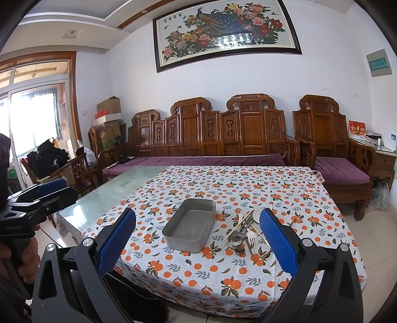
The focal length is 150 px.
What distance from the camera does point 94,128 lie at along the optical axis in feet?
5.88

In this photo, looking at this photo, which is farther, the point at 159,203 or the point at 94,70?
the point at 94,70

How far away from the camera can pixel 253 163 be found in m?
1.30

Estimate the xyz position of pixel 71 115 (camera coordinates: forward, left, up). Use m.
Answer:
(1.697, 1.987, 0.834)

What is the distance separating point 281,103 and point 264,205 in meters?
1.33

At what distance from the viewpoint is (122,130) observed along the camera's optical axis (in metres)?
2.22

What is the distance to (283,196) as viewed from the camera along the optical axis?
58.1 centimetres

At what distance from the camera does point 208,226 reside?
443 millimetres

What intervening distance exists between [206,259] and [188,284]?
0.308ft

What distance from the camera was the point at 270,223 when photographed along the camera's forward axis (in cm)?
9.7

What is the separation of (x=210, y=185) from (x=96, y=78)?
272.6 cm

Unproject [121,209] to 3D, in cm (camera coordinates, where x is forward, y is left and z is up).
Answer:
(63.8, 36.0, -19.9)

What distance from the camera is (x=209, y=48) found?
140.0 centimetres

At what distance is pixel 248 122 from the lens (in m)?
1.51

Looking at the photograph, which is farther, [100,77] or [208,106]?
[100,77]

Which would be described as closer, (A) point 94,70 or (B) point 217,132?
(B) point 217,132

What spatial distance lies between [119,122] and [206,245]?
2427mm
